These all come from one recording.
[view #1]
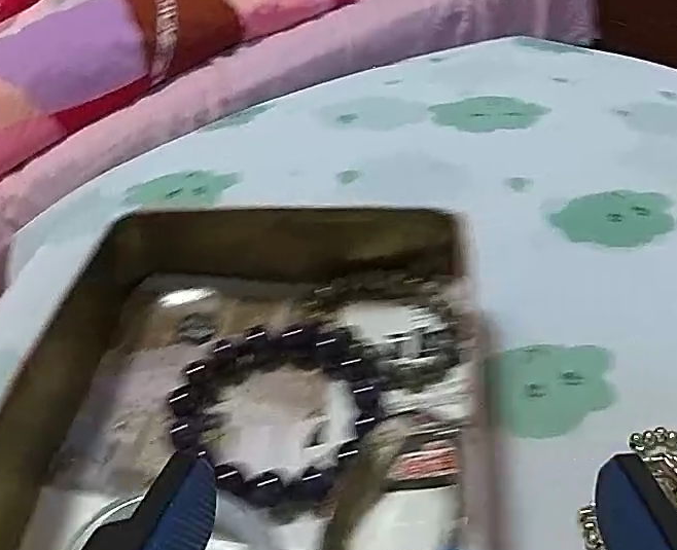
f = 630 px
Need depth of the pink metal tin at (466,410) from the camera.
around 20.1 cm
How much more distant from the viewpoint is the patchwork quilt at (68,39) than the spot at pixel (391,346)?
around 55.0 cm
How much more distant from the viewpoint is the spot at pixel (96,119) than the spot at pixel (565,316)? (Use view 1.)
around 55.5 cm
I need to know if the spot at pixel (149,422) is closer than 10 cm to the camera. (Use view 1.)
no
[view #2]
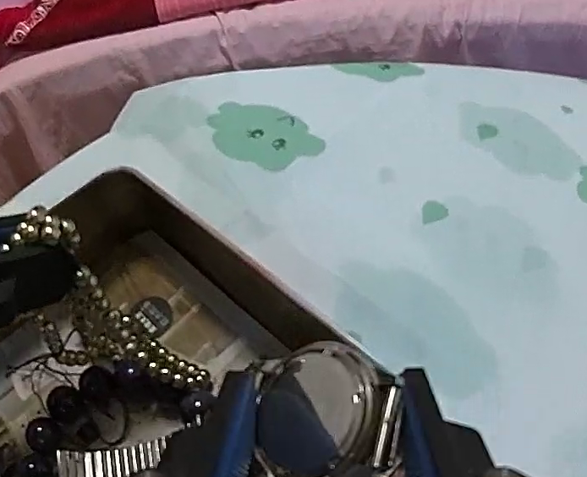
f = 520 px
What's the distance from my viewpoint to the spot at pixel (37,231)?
around 12.8 cm
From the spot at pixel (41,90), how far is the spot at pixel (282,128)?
around 57.0 cm
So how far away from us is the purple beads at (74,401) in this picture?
around 16.3 cm
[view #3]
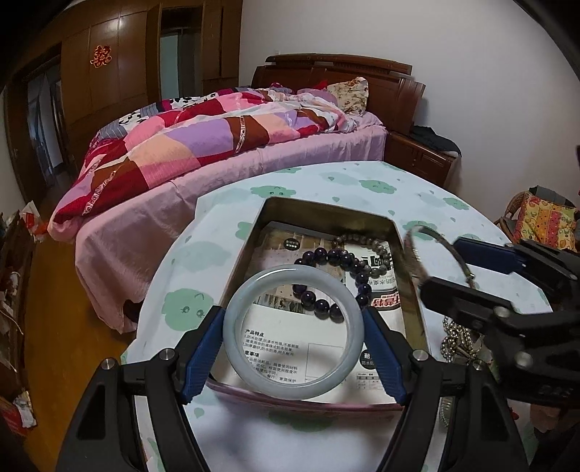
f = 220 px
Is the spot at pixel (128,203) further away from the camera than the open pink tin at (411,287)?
yes
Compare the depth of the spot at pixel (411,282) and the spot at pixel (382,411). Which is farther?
the spot at pixel (411,282)
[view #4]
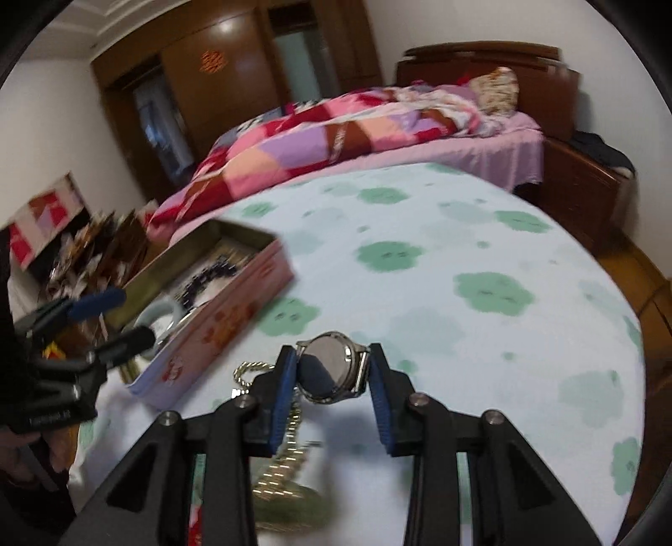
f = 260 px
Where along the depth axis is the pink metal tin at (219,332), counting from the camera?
around 20.4 cm
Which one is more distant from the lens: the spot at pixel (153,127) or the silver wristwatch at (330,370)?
the spot at pixel (153,127)
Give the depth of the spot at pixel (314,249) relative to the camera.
around 28.1 cm
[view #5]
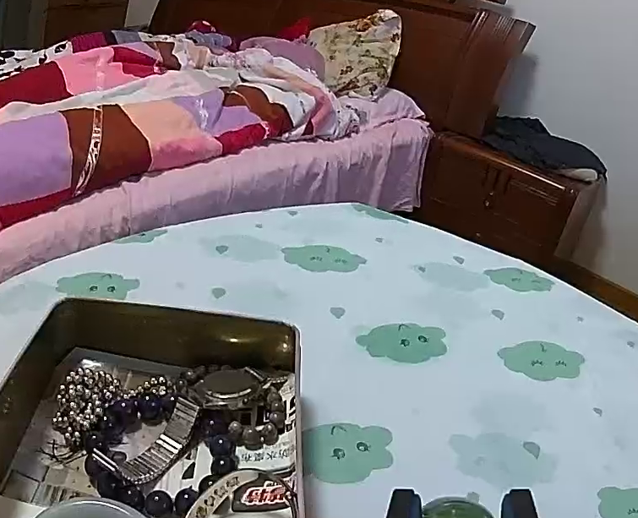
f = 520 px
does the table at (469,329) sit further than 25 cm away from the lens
yes
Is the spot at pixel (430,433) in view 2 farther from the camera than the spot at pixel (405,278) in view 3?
no
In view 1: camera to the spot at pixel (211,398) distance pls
around 23.2 cm
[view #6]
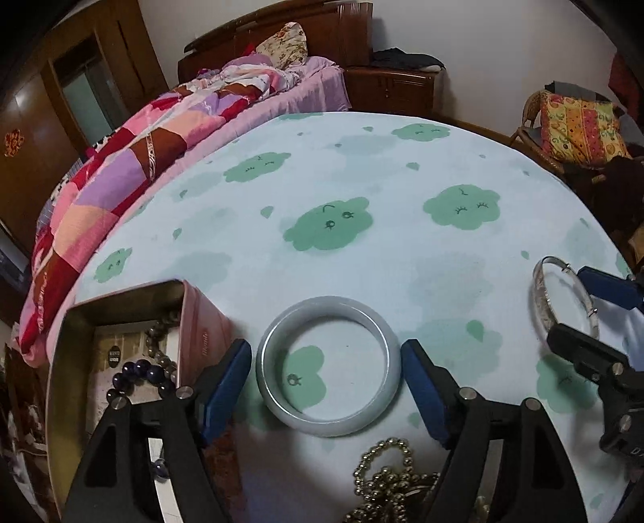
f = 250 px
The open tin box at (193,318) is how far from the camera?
around 10.7 cm
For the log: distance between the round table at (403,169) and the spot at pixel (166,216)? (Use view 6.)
around 23.6 cm
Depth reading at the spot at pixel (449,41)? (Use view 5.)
around 170.9 cm
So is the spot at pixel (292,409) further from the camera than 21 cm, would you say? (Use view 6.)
no
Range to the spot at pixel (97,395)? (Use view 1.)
around 23.7 cm
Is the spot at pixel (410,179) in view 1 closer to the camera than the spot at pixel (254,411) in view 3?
no
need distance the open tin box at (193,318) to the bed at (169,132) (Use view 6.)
around 88.2 cm
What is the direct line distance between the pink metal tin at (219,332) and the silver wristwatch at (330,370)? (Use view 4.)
around 13.5 cm
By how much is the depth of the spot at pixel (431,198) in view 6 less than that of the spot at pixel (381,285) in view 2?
2.6 cm
